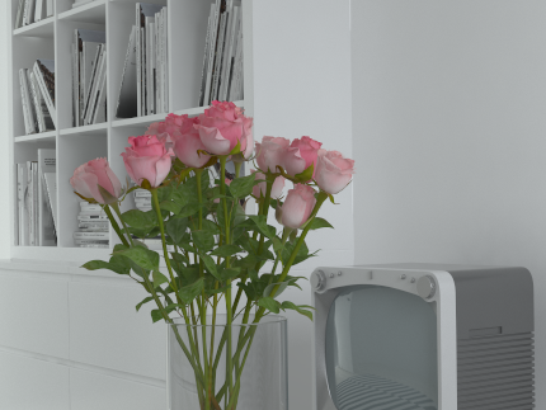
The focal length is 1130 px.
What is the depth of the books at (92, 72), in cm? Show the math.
Opposite edges: (90, 30), (89, 125)
Real span ≈ 31.3 cm
Apparent span = sqrt((90 - 89)^2 + (125 - 30)^2) = 95 px
Distance = focal length * real span / apparent span = 1130 * 31.3 / 95 = 372.3 cm
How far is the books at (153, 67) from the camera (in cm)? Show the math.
Opposite edges: (141, 5), (142, 116)
Real span ≈ 32.6 cm
Apparent span = sqrt((142 - 141)^2 + (116 - 5)^2) = 111 px
Distance = focal length * real span / apparent span = 1130 * 32.6 / 111 = 331.9 cm
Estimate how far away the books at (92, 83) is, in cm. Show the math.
Opposite edges: (95, 43), (91, 123)
Real span ≈ 26.6 cm
Apparent span = sqrt((95 - 91)^2 + (123 - 43)^2) = 80 px
Distance = focal length * real span / apparent span = 1130 * 26.6 / 80 = 375.7 cm
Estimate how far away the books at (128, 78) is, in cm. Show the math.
Opposite edges: (132, 26), (131, 117)
Real span ≈ 27.2 cm
Apparent span = sqrt((132 - 131)^2 + (117 - 26)^2) = 91 px
Distance = focal length * real span / apparent span = 1130 * 27.2 / 91 = 337.8 cm
